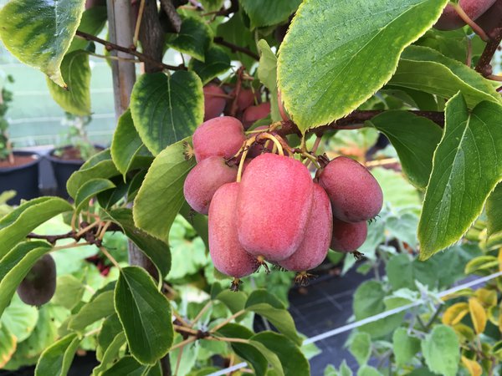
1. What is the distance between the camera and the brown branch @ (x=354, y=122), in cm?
32.1 cm
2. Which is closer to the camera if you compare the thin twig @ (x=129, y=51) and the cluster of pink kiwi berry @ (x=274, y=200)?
the cluster of pink kiwi berry
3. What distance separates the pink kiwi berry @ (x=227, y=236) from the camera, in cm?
27.1 cm
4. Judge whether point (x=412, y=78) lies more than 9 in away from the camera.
yep
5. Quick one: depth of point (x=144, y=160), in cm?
36.2 cm
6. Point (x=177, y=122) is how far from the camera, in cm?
35.8 cm
